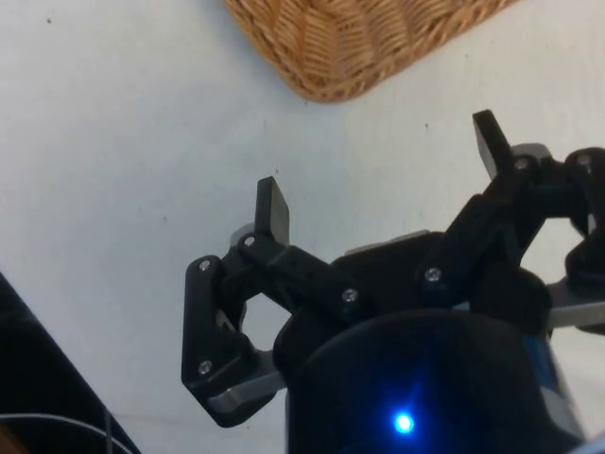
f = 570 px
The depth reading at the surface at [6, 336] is 63.3 centimeters.
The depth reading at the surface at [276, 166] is 47.8 centimeters.
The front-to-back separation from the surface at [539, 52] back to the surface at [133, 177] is 7.8 centimeters.
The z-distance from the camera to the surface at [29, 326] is 61.5 centimeters.
